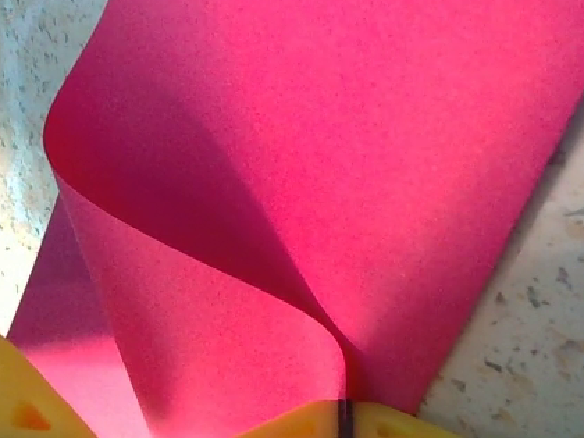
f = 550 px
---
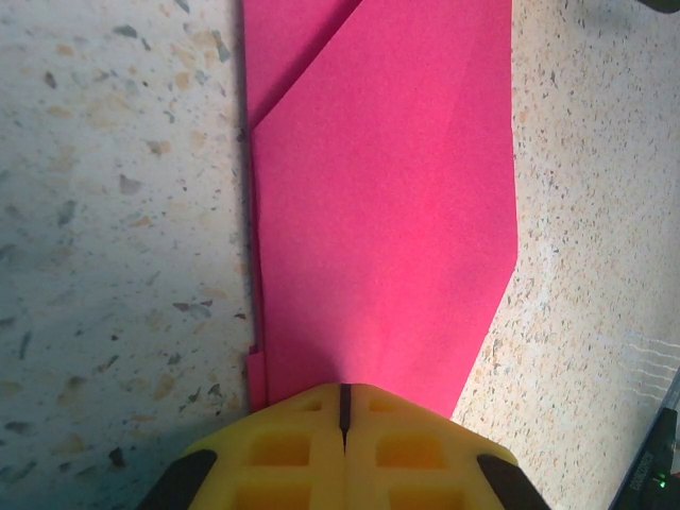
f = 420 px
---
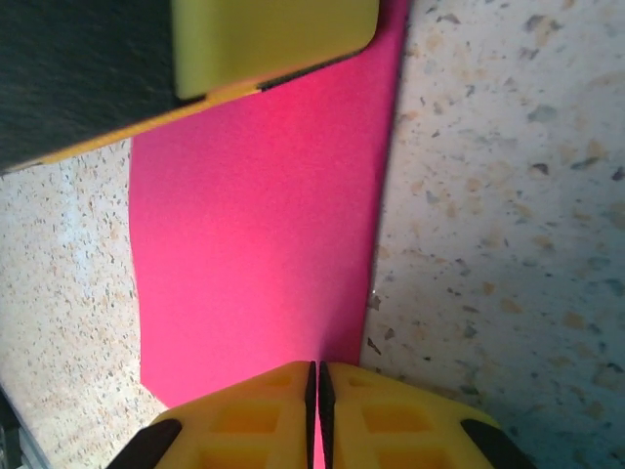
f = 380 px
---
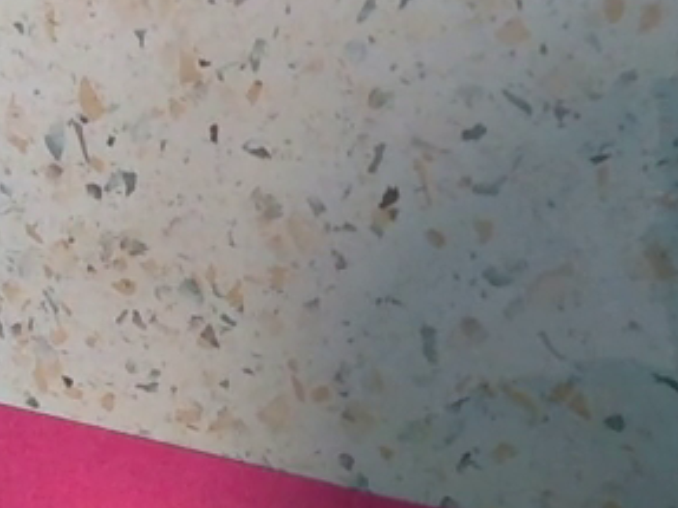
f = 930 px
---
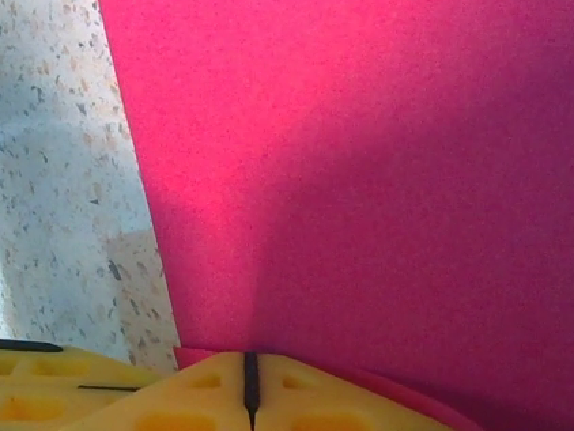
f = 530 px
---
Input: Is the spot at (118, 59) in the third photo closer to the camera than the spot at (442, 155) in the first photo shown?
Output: yes
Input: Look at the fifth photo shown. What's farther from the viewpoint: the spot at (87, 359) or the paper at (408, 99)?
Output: the spot at (87, 359)
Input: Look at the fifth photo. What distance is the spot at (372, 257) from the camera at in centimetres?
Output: about 7.4 centimeters
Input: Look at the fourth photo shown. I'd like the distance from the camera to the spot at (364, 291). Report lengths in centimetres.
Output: about 9.3 centimeters
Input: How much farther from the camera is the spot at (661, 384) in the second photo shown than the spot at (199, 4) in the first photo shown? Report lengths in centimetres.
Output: 27.0 centimeters
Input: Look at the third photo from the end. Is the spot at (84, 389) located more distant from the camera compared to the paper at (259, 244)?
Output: yes
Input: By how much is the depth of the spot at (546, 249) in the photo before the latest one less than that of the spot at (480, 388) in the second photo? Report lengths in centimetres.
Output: 5.9 centimeters
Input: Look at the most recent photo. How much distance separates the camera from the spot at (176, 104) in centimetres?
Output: about 9.1 centimeters
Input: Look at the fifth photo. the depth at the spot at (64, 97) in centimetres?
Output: about 11.4 centimeters
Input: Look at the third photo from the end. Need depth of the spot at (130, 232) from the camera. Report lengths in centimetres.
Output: about 13.9 centimeters
